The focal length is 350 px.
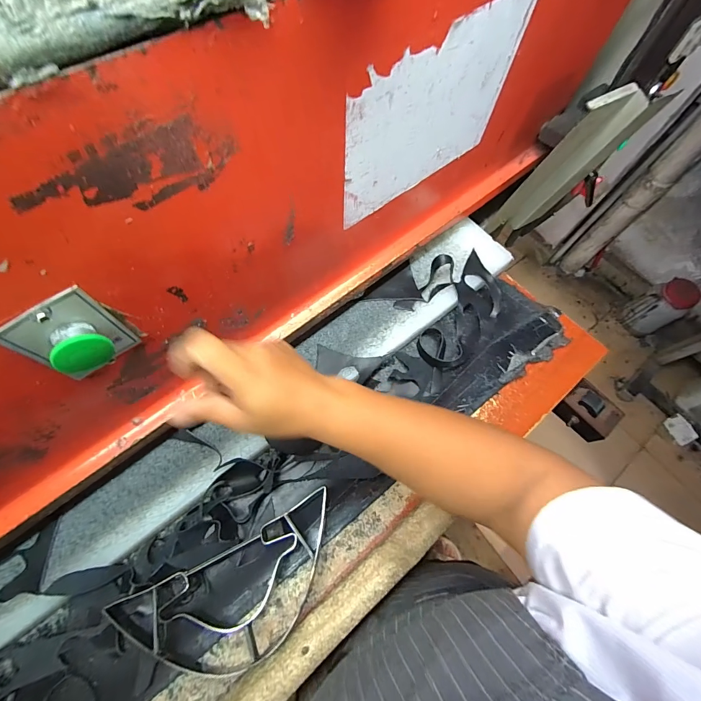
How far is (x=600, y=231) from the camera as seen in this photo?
1.649 m

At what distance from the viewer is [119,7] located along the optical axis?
0.527ft

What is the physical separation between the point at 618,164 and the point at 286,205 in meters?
1.643

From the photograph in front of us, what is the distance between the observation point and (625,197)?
1.472m

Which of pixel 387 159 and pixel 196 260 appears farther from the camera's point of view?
pixel 387 159

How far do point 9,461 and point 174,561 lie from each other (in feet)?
0.678

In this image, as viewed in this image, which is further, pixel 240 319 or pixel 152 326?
pixel 240 319

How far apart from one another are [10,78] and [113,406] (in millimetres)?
301

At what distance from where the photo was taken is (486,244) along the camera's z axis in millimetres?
622

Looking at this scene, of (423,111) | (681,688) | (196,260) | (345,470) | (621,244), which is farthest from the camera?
(621,244)

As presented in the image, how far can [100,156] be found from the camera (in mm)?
197

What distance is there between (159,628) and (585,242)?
209.3cm

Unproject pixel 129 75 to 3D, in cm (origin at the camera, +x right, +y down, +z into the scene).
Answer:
(-11.3, -14.1, 17.9)

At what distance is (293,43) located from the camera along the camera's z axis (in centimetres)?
22.2

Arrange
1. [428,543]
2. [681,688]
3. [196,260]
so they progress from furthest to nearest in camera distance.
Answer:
[428,543] → [196,260] → [681,688]

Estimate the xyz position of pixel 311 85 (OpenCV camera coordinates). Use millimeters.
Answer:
(-28, -189, 249)

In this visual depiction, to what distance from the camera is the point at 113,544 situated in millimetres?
410

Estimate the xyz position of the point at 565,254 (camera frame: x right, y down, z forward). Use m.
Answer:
(1.116, -0.501, 1.816)

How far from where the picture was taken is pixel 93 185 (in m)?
0.205

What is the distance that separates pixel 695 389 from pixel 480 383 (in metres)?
1.607

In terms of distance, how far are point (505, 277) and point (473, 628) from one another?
555mm

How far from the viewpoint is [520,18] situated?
1.160 ft
